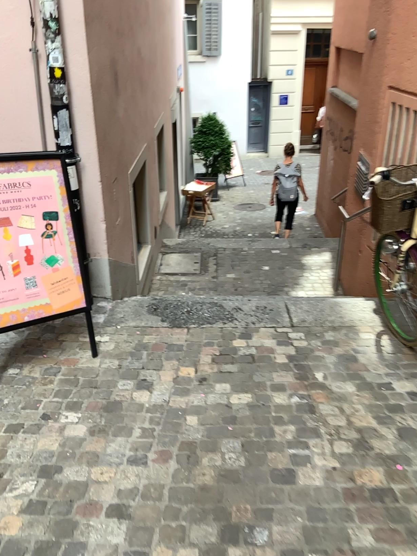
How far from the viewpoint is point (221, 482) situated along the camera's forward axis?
84.0 inches

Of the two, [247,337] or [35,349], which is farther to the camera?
[247,337]

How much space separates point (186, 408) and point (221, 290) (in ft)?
6.51

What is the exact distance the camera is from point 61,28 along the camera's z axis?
3068 millimetres

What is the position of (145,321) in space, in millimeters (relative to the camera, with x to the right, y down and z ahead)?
(-421, 291, 3624)

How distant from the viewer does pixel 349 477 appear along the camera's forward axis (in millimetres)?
2148

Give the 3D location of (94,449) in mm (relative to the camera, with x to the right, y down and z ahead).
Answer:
(-488, 732, 2323)

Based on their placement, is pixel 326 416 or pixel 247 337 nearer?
pixel 326 416

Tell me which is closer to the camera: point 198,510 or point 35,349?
point 198,510

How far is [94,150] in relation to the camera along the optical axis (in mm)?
3440

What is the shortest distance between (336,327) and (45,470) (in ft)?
6.72

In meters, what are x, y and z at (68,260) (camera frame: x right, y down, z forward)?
(-0.78, -0.10, 3.03)

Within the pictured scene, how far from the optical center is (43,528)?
6.24 feet

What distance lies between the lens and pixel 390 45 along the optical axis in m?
4.25

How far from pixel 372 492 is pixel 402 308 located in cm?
164

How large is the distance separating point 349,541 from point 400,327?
1.89 m

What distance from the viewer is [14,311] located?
282 cm

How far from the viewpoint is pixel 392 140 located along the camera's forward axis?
13.8ft

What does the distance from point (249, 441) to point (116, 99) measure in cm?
275

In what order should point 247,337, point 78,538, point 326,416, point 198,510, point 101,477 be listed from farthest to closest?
point 247,337
point 326,416
point 101,477
point 198,510
point 78,538

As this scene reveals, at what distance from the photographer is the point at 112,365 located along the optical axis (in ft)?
9.96

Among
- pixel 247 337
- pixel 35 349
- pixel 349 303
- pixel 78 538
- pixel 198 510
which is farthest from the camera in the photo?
pixel 349 303

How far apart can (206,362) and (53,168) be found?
4.45ft
